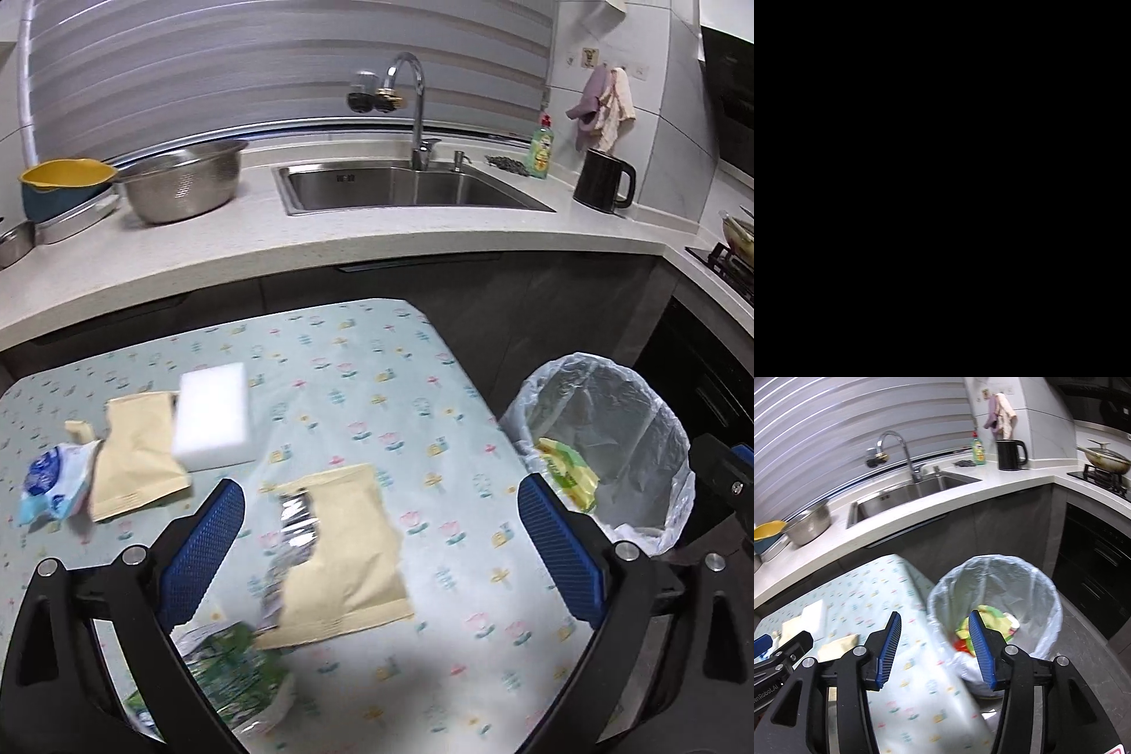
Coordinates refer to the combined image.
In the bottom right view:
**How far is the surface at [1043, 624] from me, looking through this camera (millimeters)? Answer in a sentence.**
Measured from the camera, the surface at [1043, 624] is 322 mm away.

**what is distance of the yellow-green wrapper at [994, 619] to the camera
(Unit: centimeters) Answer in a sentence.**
Relative to the camera, the yellow-green wrapper at [994, 619] sits at a depth of 40.1 cm.

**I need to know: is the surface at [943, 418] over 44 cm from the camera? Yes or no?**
Yes

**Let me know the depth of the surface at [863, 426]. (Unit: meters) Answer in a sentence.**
The surface at [863, 426] is at a depth of 0.728 m.

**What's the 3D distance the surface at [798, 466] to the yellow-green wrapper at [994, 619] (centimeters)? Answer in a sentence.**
The straight-line distance between the surface at [798, 466] and the yellow-green wrapper at [994, 619] is 121.7 cm.

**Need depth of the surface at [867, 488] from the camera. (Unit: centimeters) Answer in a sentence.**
The range from the camera to the surface at [867, 488] is 91.0 cm.

